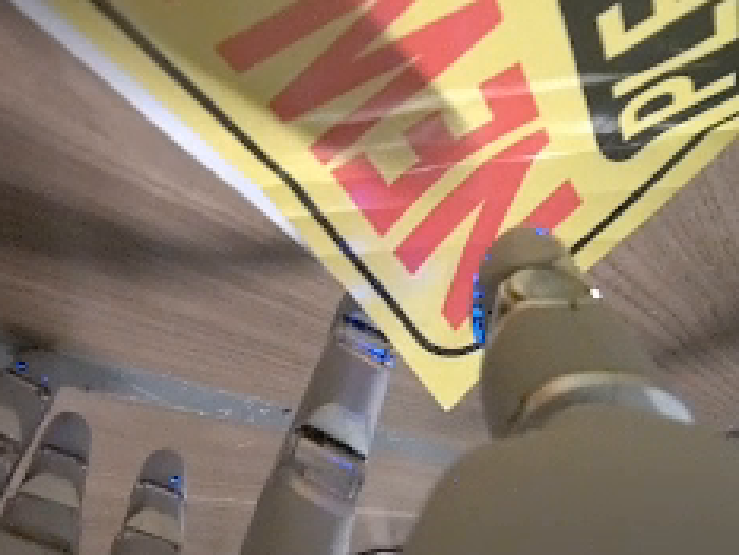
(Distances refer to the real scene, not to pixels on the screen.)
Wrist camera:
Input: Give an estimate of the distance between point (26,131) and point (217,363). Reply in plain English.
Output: That's roughly 11.1 centimetres.
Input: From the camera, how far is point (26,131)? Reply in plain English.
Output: 11.7 centimetres or so.
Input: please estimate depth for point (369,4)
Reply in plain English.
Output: About 12.1 centimetres.
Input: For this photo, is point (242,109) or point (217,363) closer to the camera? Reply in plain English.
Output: Should be point (242,109).
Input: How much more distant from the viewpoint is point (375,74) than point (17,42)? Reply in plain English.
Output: 3.0 centimetres, approximately.
